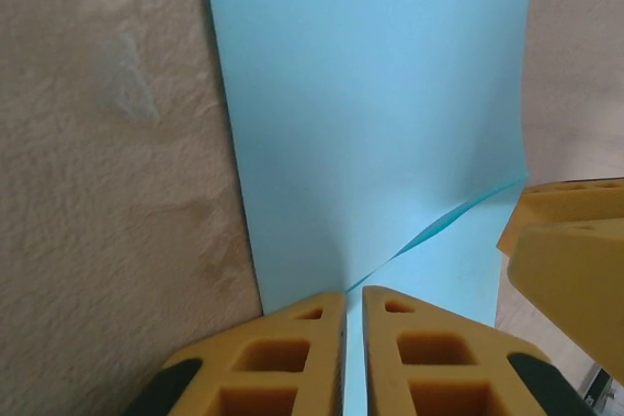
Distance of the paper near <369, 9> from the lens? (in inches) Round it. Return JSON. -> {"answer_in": 3}
